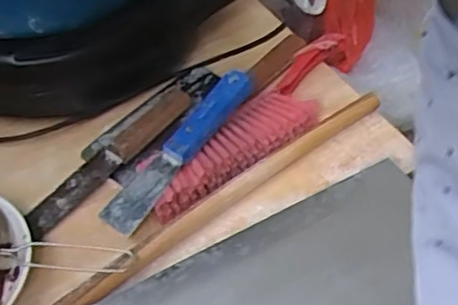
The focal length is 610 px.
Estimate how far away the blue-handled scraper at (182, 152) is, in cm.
63.1
